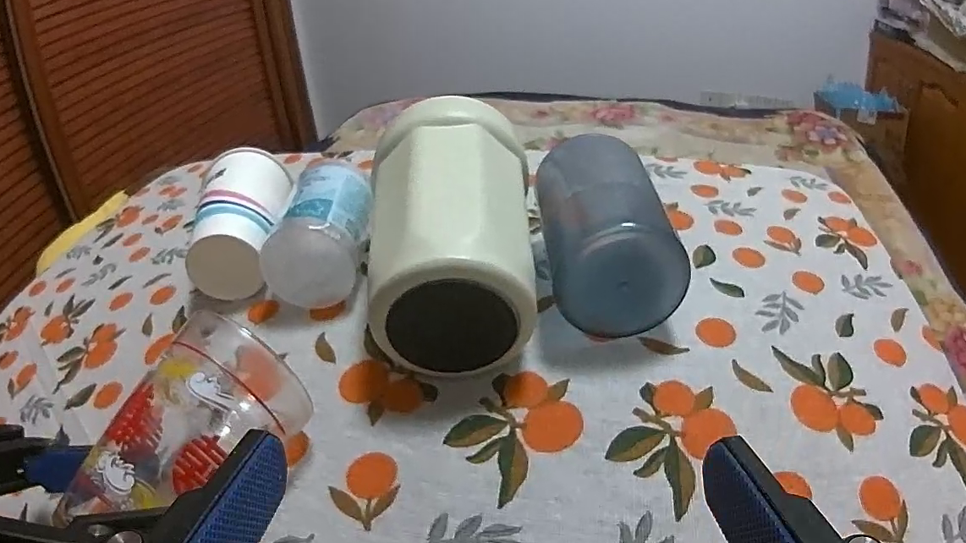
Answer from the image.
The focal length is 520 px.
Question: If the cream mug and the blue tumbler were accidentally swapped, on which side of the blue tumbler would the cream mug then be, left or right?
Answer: right

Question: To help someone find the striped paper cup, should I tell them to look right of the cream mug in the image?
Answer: no

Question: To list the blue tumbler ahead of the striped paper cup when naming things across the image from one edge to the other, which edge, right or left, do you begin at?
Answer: right

